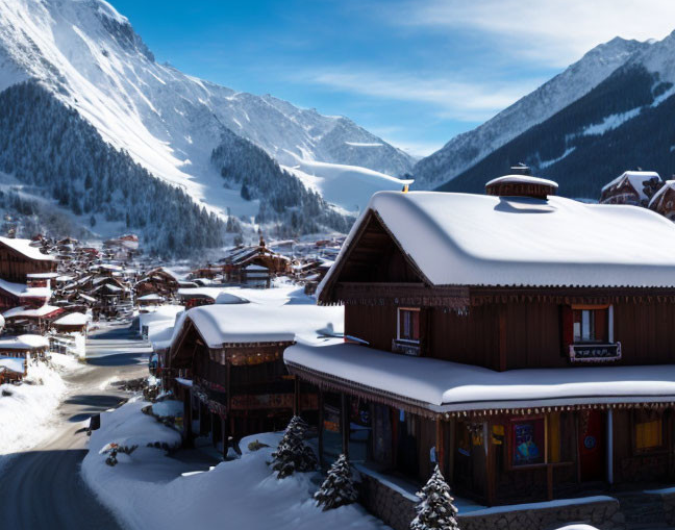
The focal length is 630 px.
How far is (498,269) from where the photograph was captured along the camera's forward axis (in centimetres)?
1690

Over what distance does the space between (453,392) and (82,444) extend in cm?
2502

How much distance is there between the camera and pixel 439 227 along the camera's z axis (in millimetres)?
18439

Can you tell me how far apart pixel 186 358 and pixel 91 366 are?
110 ft

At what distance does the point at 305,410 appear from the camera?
94.3 feet

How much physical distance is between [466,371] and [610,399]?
368cm

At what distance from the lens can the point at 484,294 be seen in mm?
16859

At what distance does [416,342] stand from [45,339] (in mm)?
43213

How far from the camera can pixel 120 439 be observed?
3020cm

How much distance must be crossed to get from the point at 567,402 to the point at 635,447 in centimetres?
474

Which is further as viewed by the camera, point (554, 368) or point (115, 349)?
point (115, 349)

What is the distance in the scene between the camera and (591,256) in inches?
730

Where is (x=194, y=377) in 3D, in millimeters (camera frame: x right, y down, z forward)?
(-7465, 5871, 32472)

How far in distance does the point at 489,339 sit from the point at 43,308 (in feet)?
193

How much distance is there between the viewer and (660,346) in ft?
65.3

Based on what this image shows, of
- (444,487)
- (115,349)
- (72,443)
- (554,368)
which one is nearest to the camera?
(444,487)

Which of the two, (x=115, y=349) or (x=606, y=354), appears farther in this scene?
(x=115, y=349)

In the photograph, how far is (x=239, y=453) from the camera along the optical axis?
89.9 feet

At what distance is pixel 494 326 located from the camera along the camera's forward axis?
18009 mm

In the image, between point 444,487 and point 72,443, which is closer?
point 444,487

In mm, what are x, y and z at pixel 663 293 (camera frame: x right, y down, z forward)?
(9586, 841, 18892)

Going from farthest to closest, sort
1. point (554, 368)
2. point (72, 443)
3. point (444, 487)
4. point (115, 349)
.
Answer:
point (115, 349) > point (72, 443) > point (554, 368) > point (444, 487)

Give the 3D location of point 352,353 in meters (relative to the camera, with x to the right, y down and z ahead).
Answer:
(0.52, 3.08, 21.80)
